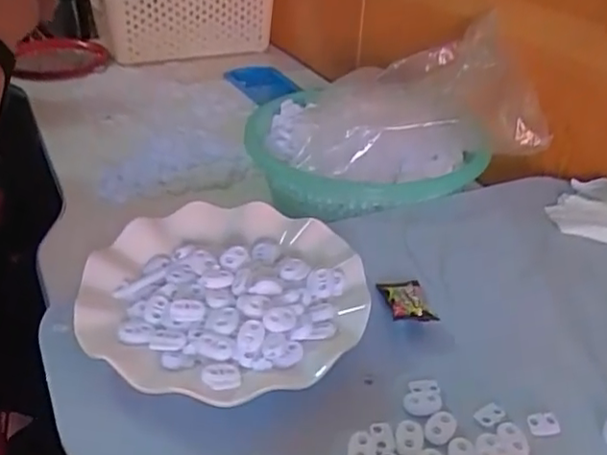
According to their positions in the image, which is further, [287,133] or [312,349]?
[287,133]

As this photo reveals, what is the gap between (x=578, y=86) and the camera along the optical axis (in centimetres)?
57.1

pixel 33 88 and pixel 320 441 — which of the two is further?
pixel 33 88

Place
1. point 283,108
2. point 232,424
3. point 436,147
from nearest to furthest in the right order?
point 232,424
point 436,147
point 283,108

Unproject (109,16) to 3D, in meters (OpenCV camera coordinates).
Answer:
(-0.345, -0.375, 1.119)

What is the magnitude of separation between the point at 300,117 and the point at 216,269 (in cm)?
29.2

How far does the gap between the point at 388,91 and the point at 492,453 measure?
0.445m

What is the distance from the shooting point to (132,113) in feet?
3.000

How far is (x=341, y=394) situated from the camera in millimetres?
360

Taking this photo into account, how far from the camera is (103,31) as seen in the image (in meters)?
1.188

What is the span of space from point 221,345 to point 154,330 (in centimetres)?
4.5

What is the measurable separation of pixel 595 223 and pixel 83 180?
551 mm

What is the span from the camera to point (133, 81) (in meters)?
1.003

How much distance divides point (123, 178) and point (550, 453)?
1.775 feet

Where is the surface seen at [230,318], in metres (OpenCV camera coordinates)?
(-0.045, 0.055, 0.384)

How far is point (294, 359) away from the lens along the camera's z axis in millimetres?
371

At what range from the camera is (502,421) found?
36.0cm

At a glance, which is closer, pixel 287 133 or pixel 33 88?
pixel 287 133

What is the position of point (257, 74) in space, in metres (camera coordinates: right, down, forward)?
(-0.080, -0.269, 1.104)

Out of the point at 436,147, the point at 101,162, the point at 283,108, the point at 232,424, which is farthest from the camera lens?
the point at 101,162

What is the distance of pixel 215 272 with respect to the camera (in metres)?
0.424

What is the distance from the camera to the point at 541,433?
0.360 meters

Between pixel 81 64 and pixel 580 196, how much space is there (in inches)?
34.85
